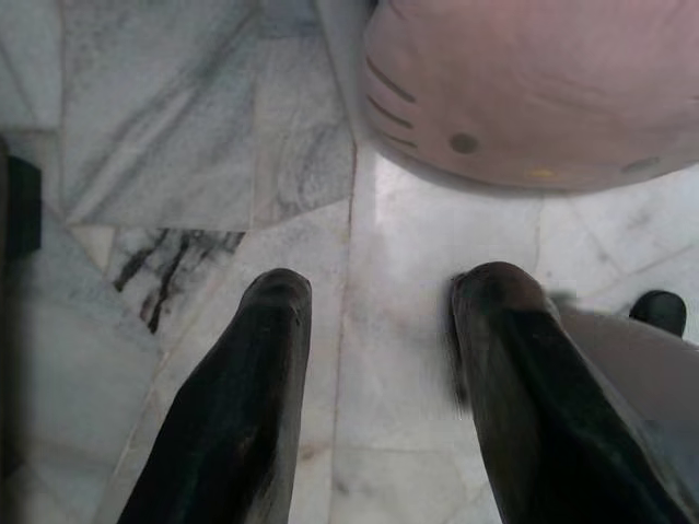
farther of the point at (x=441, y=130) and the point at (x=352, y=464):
The point at (x=352, y=464)
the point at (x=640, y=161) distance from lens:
47.1 cm
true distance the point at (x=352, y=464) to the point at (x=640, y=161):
52.7 cm
